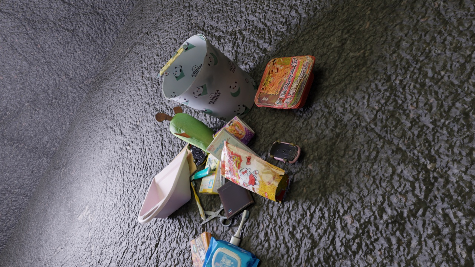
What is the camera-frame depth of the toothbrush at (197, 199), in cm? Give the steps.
Edge pixels: (192, 181), (204, 221)
Physical size parallel to the image plane ≈ 14.1 cm
Size in pixels = √((204 - 192)² + (221 - 181)²) = 42 px
Focal length ≈ 340 px
Depth = focal length · physical size / size in pixels = 340 · 14.1 / 42 = 114.1 cm
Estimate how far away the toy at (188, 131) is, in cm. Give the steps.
Edge pixels: (158, 112), (207, 147)
Physical size parallel to the image plane ≈ 21.1 cm
Size in pixels = √((207 - 158)² + (147 - 112)²) = 60 px
Depth = focal length · physical size / size in pixels = 340 · 21.1 / 60 = 119.6 cm
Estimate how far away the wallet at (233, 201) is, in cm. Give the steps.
Edge pixels: (226, 181), (242, 212)
Physical size parallel to the image plane ≈ 10.3 cm
Size in pixels = √((242 - 226)² + (212 - 181)²) = 35 px
Depth = focal length · physical size / size in pixels = 340 · 10.3 / 35 = 100.1 cm
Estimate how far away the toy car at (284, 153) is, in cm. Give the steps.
Edge pixels: (270, 147), (299, 156)
Physical size parallel to the image plane ≈ 8.4 cm
Size in pixels = √((299 - 270)² + (156 - 147)²) = 30 px
Depth = focal length · physical size / size in pixels = 340 · 8.4 / 30 = 95.2 cm
